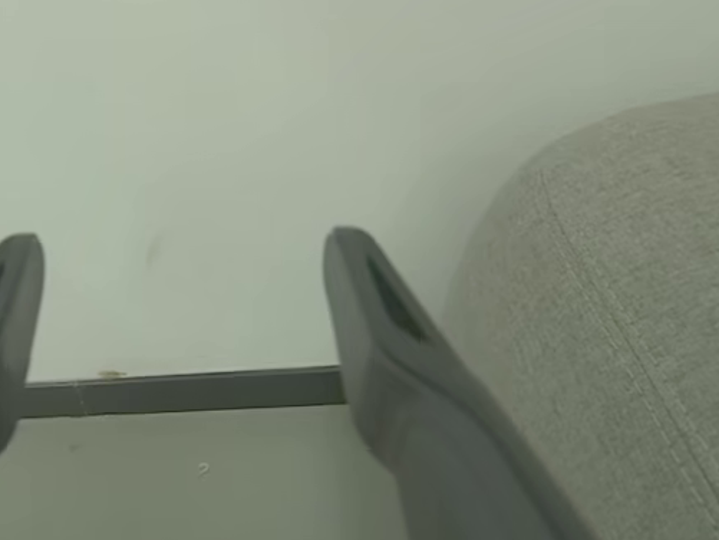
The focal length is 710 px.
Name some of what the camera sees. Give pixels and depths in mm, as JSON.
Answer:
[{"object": "dark baseboard", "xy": [160, 389], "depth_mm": 629}]

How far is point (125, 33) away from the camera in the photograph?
415 mm

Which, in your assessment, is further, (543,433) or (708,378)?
(543,433)

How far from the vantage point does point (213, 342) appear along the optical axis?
59.8 cm

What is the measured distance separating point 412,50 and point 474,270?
153 mm

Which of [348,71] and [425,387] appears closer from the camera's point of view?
[425,387]

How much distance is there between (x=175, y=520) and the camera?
566mm

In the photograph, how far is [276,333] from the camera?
59.7 cm

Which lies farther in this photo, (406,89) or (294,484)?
(294,484)

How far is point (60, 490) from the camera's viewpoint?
0.58 meters

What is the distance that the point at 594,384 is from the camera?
0.27 m

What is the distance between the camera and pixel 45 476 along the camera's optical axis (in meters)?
0.59

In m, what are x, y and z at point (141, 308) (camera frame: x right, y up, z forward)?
(-0.172, -0.032, 0.566)

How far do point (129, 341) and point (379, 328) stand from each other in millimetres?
534

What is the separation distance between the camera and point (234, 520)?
56.9 cm

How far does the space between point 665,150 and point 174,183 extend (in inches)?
11.58

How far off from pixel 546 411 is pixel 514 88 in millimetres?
245

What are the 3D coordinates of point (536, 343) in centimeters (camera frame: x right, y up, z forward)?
(6.4, -2.7, 30.4)
